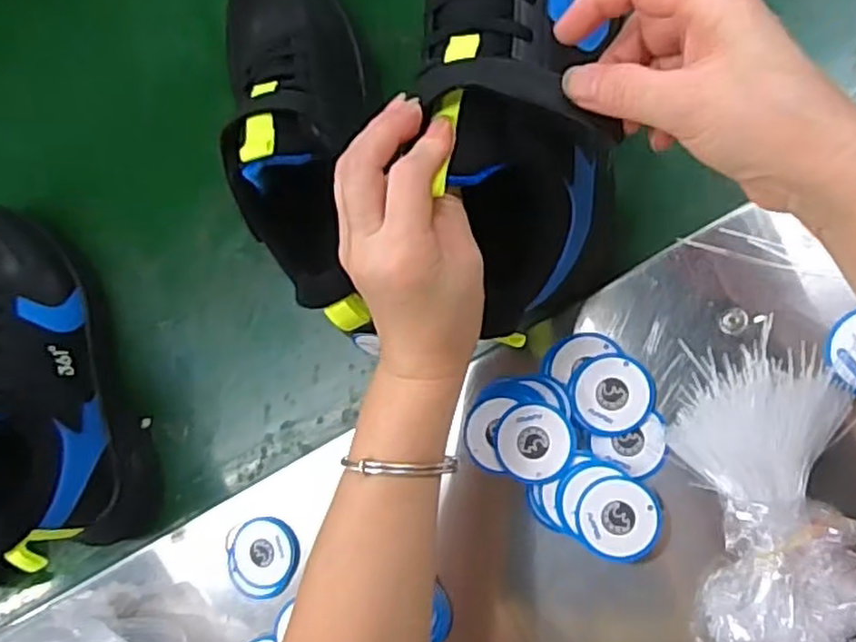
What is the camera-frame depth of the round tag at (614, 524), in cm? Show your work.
Edge pixels: (575, 520), (663, 520)
Physical size across the view ~ 5.2 cm
Size in the image = 663 - 575 = 88 px
Focal length ~ 710 px
Depth = focal length * physical size / size in the image = 710 * 5.2 / 88 = 42.0 cm
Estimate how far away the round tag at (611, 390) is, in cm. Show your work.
Edge pixels: (568, 394), (655, 394)
Physical size across the view ~ 5.4 cm
Size in the image = 655 - 568 = 87 px
Depth = focal length * physical size / size in the image = 710 * 5.4 / 87 = 44.1 cm
